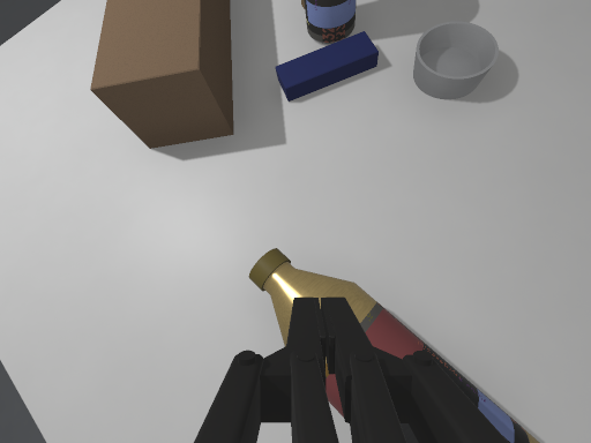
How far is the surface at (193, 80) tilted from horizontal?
approximately 90°

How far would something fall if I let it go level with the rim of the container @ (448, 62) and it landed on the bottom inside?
approximately 2.3 centimetres

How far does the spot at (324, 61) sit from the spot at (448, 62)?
approximately 12.1 centimetres

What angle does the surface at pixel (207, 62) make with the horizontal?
approximately 90°

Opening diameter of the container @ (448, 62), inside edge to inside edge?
approximately 6.4 centimetres

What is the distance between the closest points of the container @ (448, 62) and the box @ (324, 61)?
approximately 3.4 centimetres

